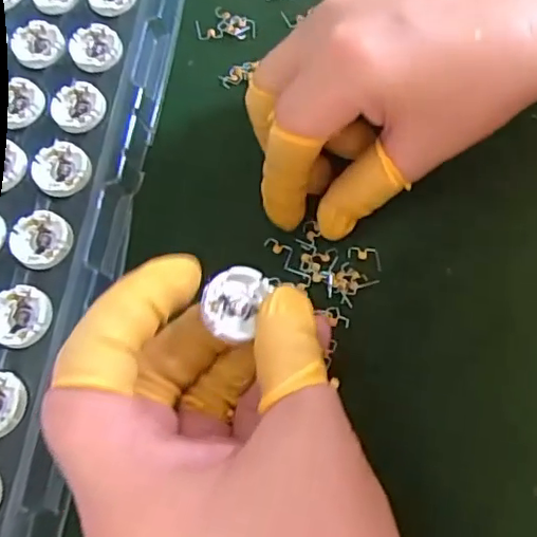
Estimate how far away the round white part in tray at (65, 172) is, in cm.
26.0
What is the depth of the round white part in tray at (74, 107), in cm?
27.2
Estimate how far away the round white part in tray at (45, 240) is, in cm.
24.8
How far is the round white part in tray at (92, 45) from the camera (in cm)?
28.5
